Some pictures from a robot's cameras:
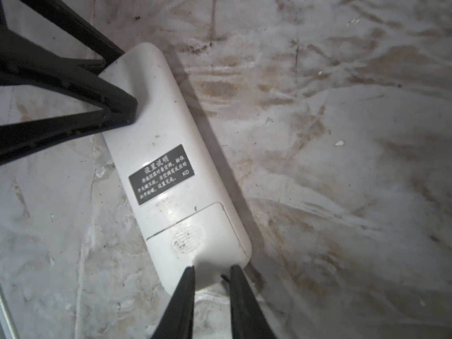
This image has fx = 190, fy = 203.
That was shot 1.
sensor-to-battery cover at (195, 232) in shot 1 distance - 9.6 cm
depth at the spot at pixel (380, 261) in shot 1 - 9.7 cm
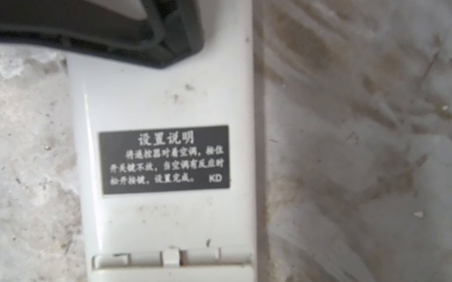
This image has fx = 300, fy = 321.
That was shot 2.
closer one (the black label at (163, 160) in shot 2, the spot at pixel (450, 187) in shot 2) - the black label at (163, 160) in shot 2
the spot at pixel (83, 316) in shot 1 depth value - 13.0 cm
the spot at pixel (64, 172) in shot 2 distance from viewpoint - 9.6 cm
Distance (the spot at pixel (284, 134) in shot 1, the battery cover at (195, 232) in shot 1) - 6.8 cm
